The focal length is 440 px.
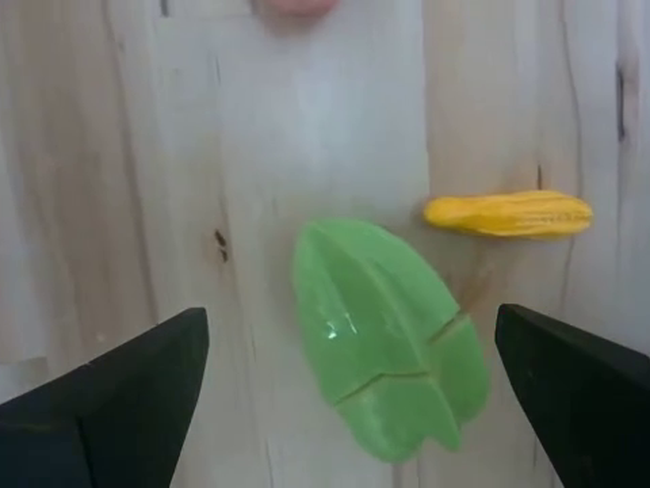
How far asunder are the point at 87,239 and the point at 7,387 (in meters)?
0.053

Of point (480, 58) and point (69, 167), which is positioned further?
point (480, 58)

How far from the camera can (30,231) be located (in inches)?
5.05

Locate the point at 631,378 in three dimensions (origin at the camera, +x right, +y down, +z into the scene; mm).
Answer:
(47, 21, 69)

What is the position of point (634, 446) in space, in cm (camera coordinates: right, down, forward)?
(4.7, 3.1, 6.8)

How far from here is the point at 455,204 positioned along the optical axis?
5.93 inches

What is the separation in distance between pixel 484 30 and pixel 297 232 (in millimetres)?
95

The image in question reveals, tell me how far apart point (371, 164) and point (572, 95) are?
0.082m

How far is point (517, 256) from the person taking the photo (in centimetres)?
17.0

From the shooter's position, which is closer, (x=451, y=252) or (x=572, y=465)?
(x=572, y=465)

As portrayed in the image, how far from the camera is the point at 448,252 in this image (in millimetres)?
162

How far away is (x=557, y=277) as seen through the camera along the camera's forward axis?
176 millimetres

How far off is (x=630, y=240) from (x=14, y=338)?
0.228 meters

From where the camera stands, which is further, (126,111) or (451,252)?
(451,252)

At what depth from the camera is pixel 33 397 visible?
61 millimetres

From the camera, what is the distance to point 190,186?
0.138 metres

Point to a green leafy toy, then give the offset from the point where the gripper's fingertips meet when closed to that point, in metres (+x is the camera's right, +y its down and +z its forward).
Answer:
(385, 339), offset (0.010, 0.008, 0.017)

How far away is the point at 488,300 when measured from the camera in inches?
6.67
